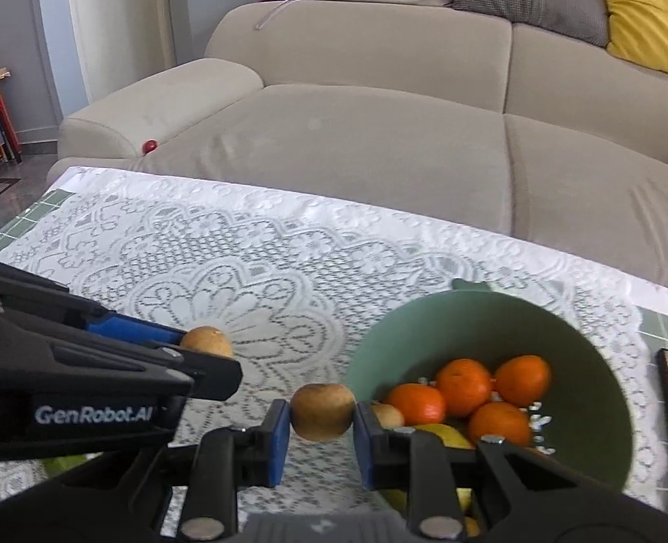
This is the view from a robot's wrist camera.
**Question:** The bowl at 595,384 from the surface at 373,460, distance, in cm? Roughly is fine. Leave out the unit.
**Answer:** 24

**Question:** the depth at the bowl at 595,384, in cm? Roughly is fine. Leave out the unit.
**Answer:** 24

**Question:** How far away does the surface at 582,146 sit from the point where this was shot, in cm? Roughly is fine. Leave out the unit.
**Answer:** 80

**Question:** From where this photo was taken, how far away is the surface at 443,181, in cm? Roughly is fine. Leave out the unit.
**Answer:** 63

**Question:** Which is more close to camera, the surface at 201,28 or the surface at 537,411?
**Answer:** surface at 537,411

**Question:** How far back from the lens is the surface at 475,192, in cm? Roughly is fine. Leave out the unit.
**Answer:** 61

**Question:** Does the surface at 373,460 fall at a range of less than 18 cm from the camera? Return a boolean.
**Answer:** true

